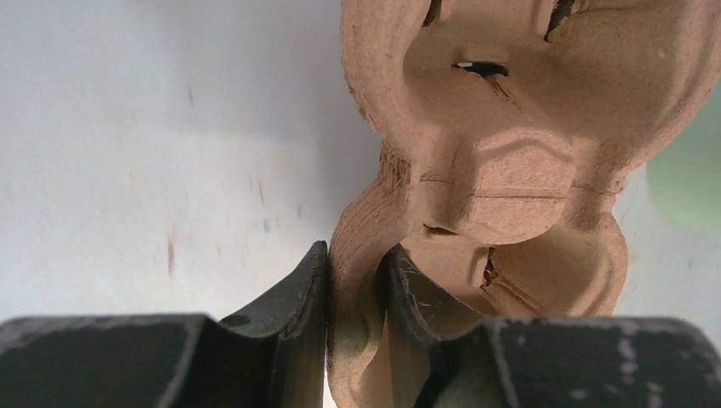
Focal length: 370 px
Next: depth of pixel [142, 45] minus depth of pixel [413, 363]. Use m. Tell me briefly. The gap is 0.090 m.
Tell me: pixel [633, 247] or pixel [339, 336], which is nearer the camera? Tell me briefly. Pixel [339, 336] is nearer the lens.
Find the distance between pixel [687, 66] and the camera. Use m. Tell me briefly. About 0.099 m.
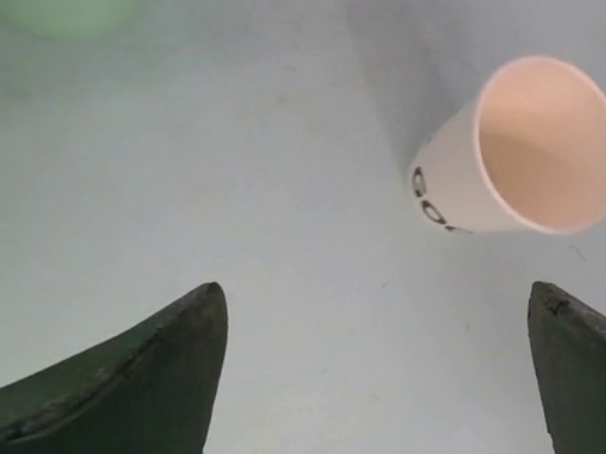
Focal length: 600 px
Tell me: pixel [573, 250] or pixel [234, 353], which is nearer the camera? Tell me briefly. Pixel [234, 353] is nearer the lens.
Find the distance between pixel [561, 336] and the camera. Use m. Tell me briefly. About 0.115 m.
